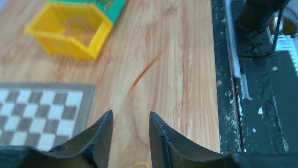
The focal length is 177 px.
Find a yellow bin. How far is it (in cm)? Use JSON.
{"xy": [70, 29], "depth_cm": 51.4}
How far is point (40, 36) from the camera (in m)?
0.409
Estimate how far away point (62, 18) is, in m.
0.497
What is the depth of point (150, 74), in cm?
40.5
